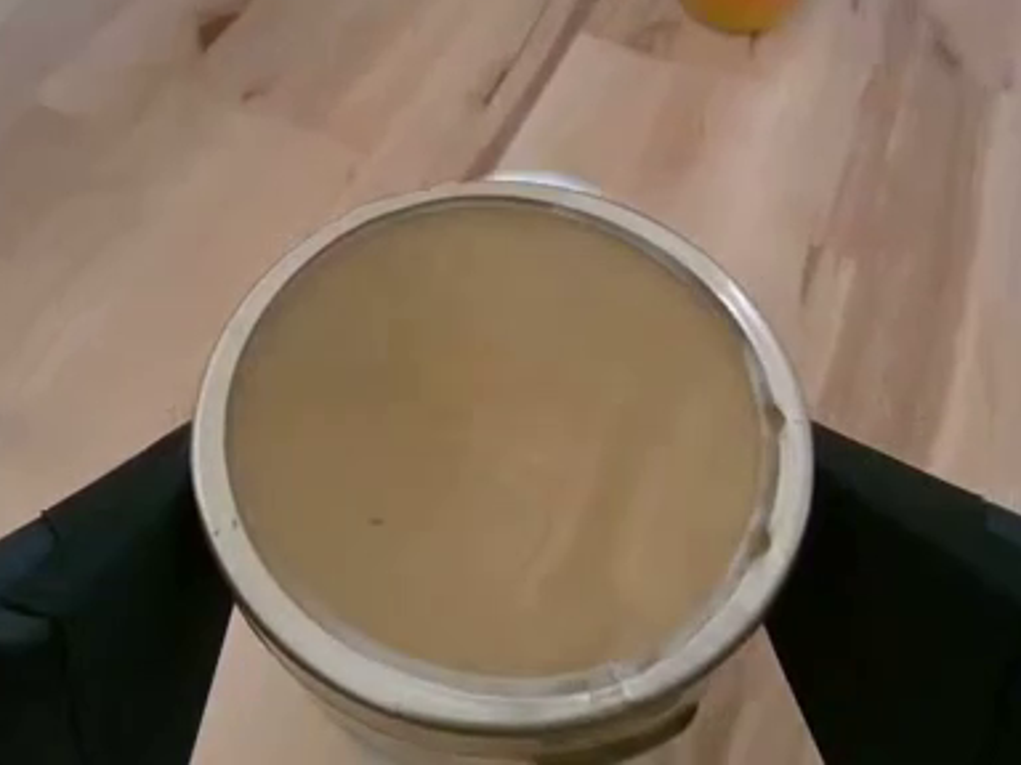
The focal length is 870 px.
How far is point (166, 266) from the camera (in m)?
0.30
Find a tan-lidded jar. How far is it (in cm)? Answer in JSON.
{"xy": [503, 460], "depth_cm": 8.6}
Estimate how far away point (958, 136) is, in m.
0.35
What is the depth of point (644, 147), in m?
0.34
